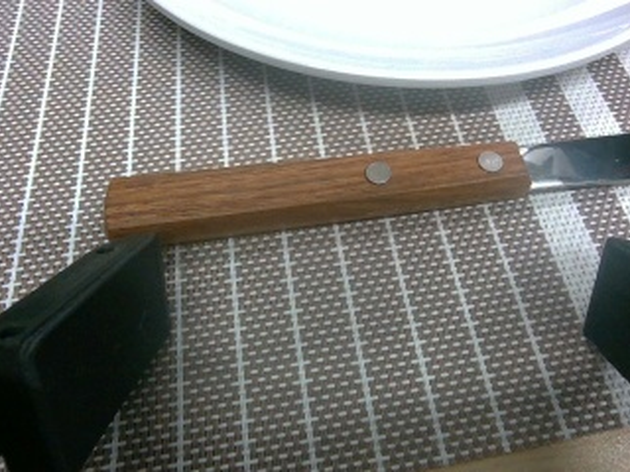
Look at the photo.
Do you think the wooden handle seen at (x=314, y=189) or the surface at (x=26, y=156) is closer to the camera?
The wooden handle seen at (x=314, y=189).

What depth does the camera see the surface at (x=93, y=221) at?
Approximately 111 millimeters.

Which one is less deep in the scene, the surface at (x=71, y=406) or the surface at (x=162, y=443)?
The surface at (x=71, y=406).

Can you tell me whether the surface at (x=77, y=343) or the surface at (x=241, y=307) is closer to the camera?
The surface at (x=77, y=343).

